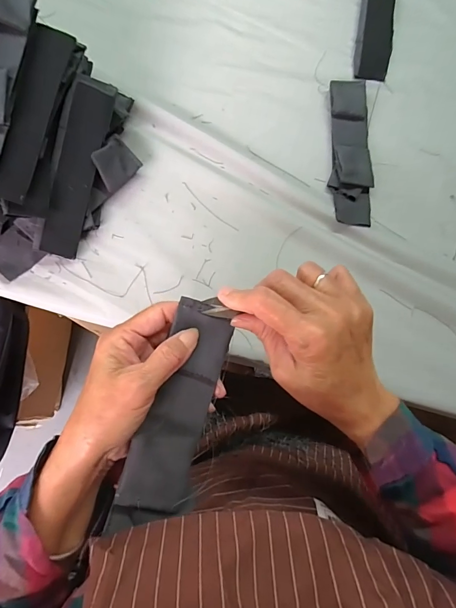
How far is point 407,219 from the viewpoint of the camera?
1.396ft

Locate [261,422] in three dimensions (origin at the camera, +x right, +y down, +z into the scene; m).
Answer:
(0.041, 0.148, 0.436)

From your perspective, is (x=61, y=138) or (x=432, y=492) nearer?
(x=432, y=492)

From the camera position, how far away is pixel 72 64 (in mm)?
377

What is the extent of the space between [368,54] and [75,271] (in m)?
0.481

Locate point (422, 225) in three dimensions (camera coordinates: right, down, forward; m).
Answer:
(0.236, -0.095, 0.426)

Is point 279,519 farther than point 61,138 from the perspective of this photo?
No

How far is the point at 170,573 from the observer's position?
0.195 m

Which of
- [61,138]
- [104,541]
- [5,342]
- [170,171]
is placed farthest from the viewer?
[5,342]

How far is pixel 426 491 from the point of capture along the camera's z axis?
0.244 m

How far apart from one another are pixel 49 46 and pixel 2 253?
22.2cm

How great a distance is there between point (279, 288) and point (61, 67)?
0.337m

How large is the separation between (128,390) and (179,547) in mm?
99

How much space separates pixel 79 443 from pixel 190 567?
0.098 meters

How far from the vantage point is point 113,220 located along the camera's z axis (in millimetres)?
411

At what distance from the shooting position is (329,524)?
9.20 inches

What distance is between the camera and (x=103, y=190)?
1.335 ft

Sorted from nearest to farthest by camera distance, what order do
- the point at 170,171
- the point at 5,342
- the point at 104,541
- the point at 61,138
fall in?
the point at 104,541 < the point at 61,138 < the point at 170,171 < the point at 5,342

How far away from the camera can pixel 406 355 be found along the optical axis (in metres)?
0.394

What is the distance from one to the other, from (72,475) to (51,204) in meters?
0.275

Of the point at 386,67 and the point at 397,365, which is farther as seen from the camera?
the point at 386,67

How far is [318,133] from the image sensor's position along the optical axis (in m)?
0.445

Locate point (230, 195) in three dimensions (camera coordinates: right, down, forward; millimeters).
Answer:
(3, -131, 424)
